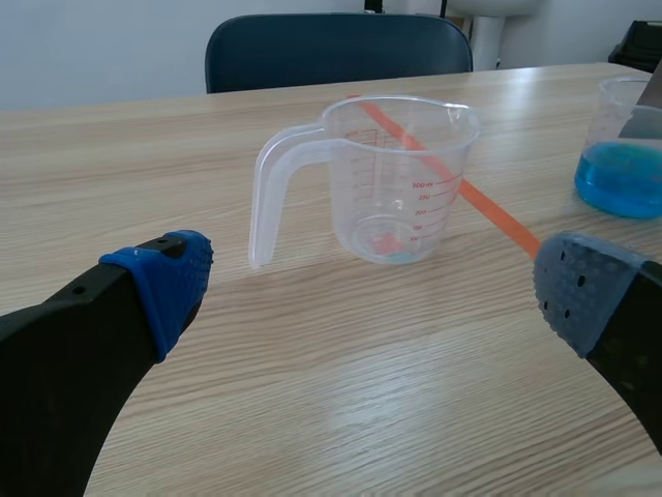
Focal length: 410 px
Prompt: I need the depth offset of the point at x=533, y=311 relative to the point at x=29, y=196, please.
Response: About -9.5 centimeters.

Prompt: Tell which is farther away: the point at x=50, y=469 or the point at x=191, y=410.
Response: The point at x=191, y=410.

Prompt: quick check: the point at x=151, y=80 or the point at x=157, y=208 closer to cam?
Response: The point at x=157, y=208.

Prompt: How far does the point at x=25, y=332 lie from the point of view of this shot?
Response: About 5.8 centimeters.

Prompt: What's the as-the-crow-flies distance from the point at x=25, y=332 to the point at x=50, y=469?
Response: About 2.3 centimeters.

